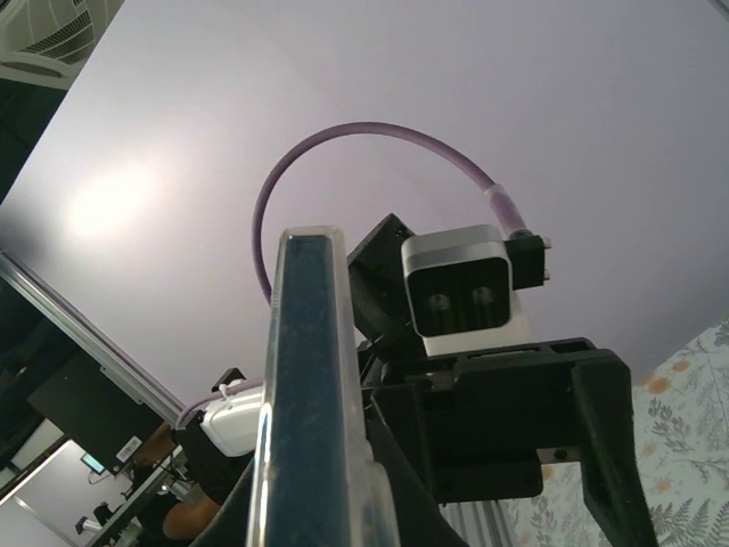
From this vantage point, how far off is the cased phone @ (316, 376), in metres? 0.069 m
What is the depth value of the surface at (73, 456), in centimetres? 334.1 cm
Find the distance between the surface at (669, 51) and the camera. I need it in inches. 27.2 in
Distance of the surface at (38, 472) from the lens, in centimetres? 334.2 cm
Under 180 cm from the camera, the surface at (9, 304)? no
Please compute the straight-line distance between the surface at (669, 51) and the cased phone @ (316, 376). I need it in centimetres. 80.9 cm
